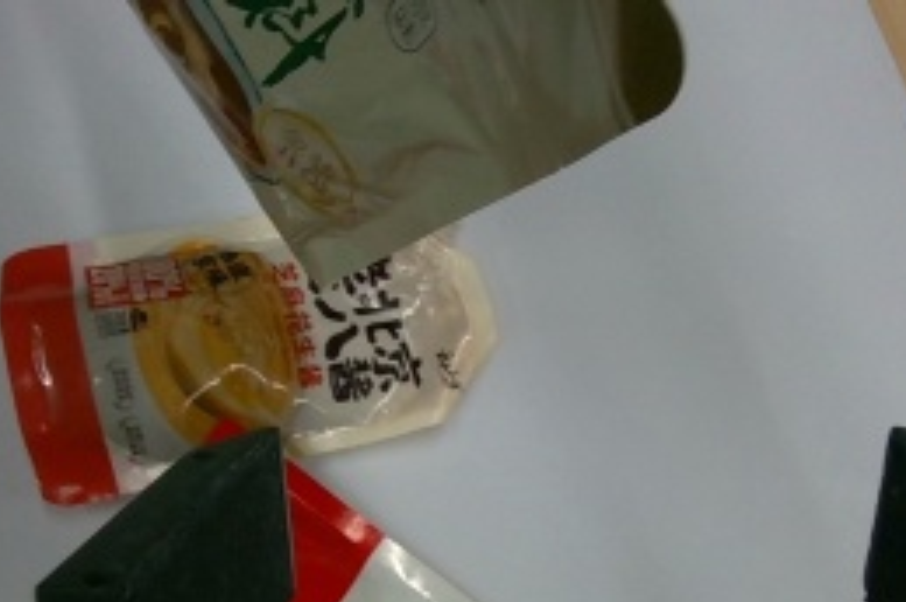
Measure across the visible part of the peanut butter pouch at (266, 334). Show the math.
Physical size: about 16.1 cm
Edges: (11, 385), (484, 291)
Apparent size = sqrt((484 - 11)^2 + (385 - 291)^2) = 482 px
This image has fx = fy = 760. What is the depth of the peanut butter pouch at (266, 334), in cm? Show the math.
Depth = focal length * physical size / apparent size = 760 * 16.1 / 482 = 25.4 cm
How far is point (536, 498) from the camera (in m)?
0.289
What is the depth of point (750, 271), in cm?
34.3
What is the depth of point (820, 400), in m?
0.337
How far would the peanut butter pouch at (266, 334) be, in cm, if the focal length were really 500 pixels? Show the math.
Depth = focal length * physical size / apparent size = 500 * 16.1 / 482 = 16.7 cm
